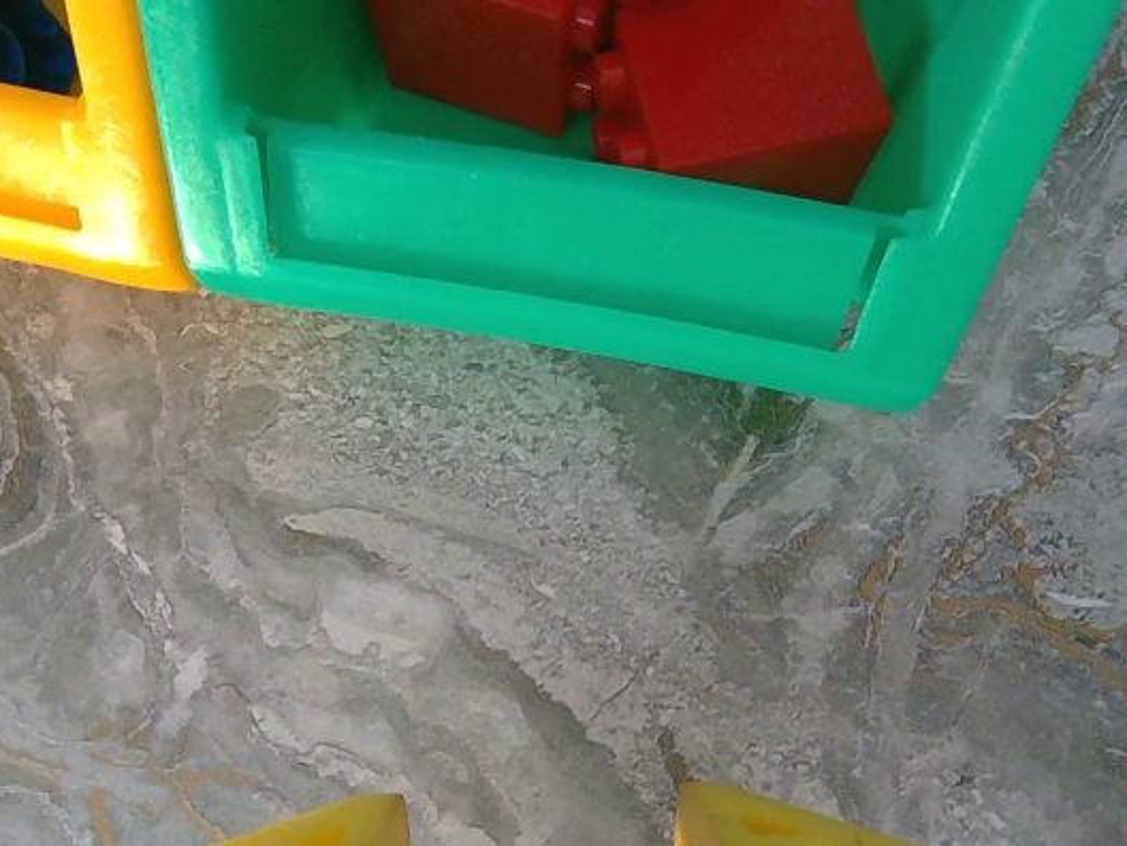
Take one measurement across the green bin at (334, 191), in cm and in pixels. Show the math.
Actual size ~ 12.0 cm
Opposite edges: (176, 205), (1021, 205)
Size in the image = 1021 - 176 = 845 px
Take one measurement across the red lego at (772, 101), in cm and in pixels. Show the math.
Actual size ~ 4.7 cm
Opposite edges: (596, 101), (886, 101)
Size in the image = 886 - 596 = 290 px
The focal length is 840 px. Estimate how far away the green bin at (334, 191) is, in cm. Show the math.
Distance from the camera = focal length * actual size / size in the image = 840 * 12.0 / 845 = 11.9 cm
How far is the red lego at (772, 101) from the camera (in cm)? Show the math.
Distance from the camera = focal length * actual size / size in the image = 840 * 4.7 / 290 = 13.6 cm
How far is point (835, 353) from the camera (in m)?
0.125
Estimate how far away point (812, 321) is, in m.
0.124
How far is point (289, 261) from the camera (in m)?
0.131
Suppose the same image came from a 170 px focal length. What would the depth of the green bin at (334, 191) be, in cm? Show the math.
Distance from the camera = focal length * actual size / size in the image = 170 * 12.0 / 845 = 2.4 cm
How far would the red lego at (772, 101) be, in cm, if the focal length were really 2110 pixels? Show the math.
Distance from the camera = focal length * actual size / size in the image = 2110 * 4.7 / 290 = 34.2 cm
